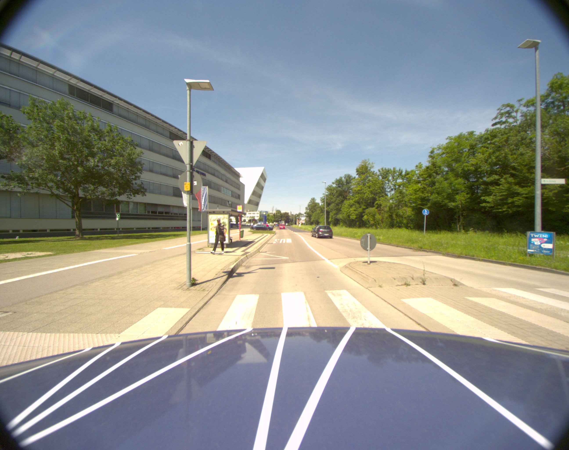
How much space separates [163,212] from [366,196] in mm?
41891

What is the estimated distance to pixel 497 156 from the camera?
18.2 m

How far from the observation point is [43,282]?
17.6 feet

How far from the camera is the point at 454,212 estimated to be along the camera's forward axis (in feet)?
70.5

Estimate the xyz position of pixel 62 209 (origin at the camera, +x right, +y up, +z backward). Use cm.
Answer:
(-2547, 202, -2285)

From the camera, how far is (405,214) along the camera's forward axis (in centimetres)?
3219

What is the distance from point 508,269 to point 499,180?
14904mm

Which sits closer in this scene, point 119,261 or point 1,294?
point 1,294

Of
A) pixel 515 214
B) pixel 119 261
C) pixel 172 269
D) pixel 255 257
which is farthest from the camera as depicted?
pixel 515 214

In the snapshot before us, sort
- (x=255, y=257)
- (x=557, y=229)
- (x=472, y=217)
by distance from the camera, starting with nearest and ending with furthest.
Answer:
(x=255, y=257) → (x=557, y=229) → (x=472, y=217)

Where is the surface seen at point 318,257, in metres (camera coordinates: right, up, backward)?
(1.67, -1.54, -10.14)

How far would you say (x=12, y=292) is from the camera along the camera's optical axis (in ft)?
15.3

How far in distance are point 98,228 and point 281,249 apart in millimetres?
26317

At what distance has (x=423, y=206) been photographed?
2308 centimetres

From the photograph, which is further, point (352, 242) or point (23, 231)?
point (23, 231)

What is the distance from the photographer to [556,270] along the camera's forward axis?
665 cm

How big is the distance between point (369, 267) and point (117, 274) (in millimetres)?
8029

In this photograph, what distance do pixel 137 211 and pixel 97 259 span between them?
26.0 meters

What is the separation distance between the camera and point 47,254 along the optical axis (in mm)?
9585

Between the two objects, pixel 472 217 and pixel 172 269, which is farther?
pixel 472 217

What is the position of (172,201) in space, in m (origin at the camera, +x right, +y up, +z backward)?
(-19.61, 4.44, -34.63)

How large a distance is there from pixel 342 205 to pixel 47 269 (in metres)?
64.4

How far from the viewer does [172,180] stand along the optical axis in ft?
113
